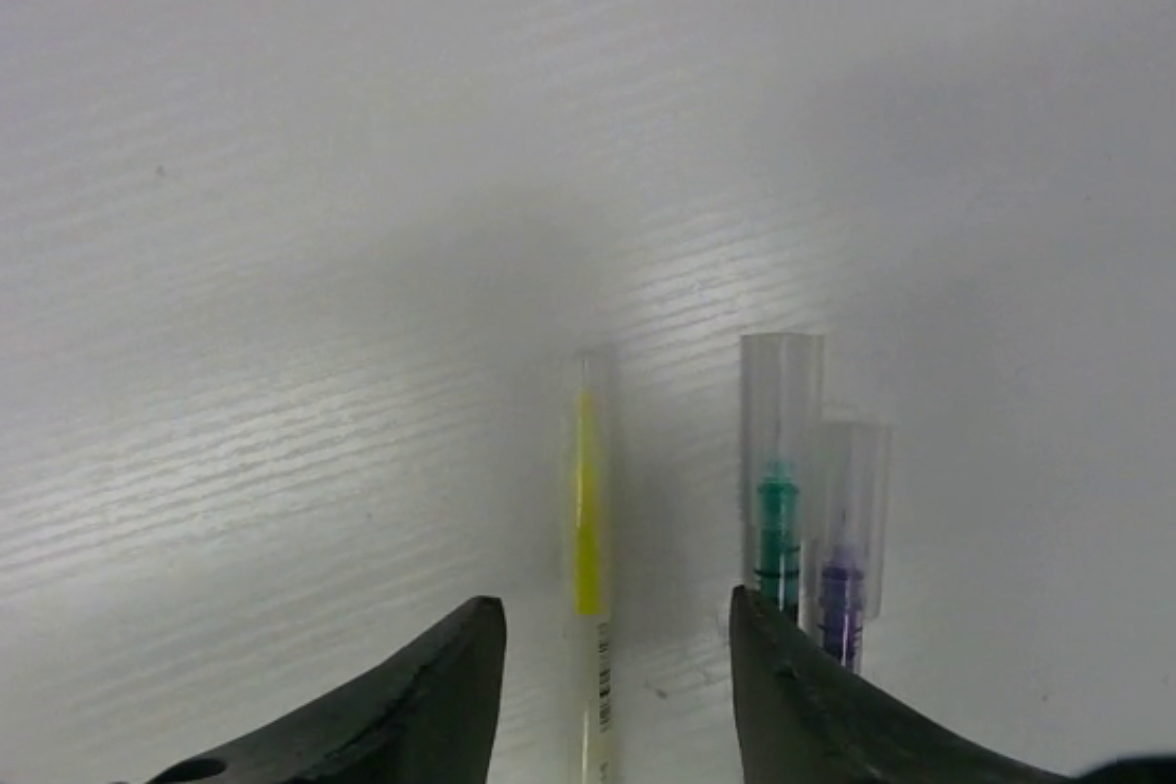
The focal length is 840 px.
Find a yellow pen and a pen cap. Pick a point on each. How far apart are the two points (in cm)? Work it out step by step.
Yellow pen: pixel (588, 501), depth: about 17.3 cm
Pen cap: pixel (857, 448), depth: about 17.6 cm
Difference in the image plane: about 5.7 cm
Depth difference = 17.6 - 17.3 = 0.3 cm
Distance = sqrt(difference in the image plane^2 + depth difference^2) = sqrt(5.7^2 + 0.3^2) = 5.7 cm
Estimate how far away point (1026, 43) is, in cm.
16.3
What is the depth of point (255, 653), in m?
0.172
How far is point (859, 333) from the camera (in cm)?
17.1
